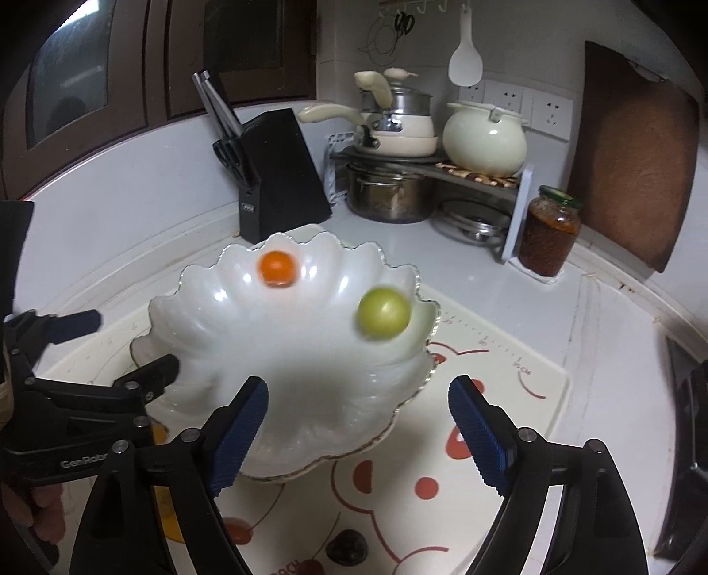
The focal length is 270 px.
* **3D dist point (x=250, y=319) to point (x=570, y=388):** 38.2 cm
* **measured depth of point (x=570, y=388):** 22.9 cm
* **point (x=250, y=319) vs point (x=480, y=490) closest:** Point (x=480, y=490)
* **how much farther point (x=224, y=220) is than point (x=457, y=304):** 12.5 cm
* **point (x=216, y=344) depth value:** 27.4 cm
